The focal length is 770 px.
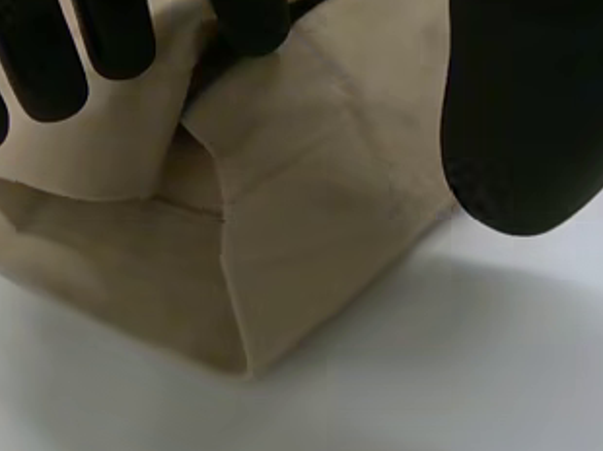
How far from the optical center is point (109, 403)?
6.09 inches

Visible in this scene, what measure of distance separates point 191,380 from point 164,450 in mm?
15

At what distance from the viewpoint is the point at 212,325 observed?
0.523 feet

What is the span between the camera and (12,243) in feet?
0.66

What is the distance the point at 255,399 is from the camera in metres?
0.14

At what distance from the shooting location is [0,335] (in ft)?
0.59

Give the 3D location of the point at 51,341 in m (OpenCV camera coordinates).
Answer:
(-0.058, 0.027, 0.172)

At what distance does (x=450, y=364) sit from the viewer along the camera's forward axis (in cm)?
13.7

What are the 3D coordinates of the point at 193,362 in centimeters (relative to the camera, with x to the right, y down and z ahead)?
(-2.2, 2.8, 15.4)

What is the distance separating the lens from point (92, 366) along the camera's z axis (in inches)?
6.41

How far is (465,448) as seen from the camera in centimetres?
12.6

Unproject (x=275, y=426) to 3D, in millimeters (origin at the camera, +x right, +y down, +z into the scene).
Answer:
(-5, 36, 138)

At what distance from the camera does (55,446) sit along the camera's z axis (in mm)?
152
